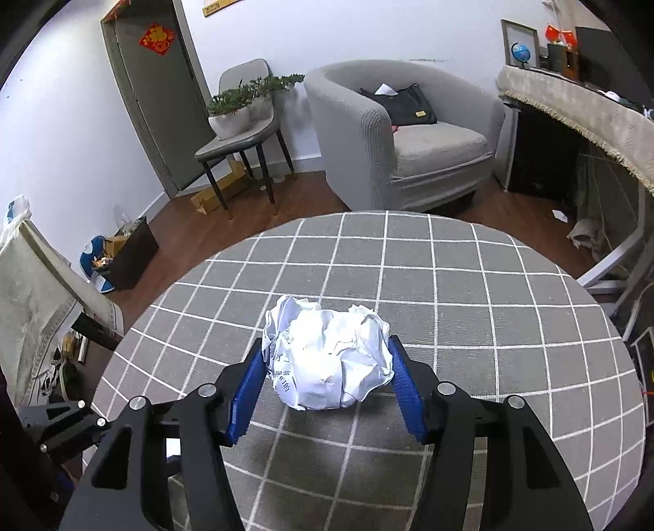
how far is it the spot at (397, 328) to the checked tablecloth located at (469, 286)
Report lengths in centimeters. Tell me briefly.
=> Around 6.5 cm.
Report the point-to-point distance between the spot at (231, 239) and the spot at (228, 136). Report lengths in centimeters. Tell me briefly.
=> Approximately 55.3 cm.
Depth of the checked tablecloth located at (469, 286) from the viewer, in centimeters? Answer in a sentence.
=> The checked tablecloth located at (469, 286) sits about 16.1 cm away.
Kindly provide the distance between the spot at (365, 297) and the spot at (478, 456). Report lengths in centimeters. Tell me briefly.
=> Roughly 13.0 cm.
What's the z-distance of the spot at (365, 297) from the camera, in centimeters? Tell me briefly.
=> 17.5 cm, roughly.
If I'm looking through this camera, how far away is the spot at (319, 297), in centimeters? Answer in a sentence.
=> I'd estimate 18.3 cm.
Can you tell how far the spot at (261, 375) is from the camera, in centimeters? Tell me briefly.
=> 10.1 cm or so.
